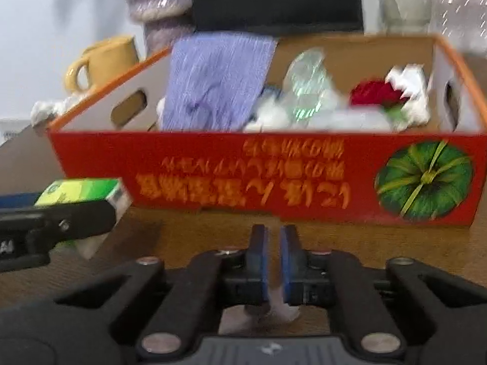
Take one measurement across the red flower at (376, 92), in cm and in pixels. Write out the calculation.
Physical size ≈ 4.3 cm
Opposite edges: (350, 92), (401, 93)
Size in the image = √((401 − 350)² + (93 − 92)²) = 51 px
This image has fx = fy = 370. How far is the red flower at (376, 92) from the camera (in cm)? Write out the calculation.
Distance = focal length × physical size / size in the image = 370 × 4.3 / 51 = 31.2 cm
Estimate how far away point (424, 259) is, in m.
0.203
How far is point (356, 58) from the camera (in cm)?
40.3
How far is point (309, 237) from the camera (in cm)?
23.3
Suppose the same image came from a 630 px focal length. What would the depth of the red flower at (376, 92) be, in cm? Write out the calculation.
Distance = focal length × physical size / size in the image = 630 × 4.3 / 51 = 53.1 cm
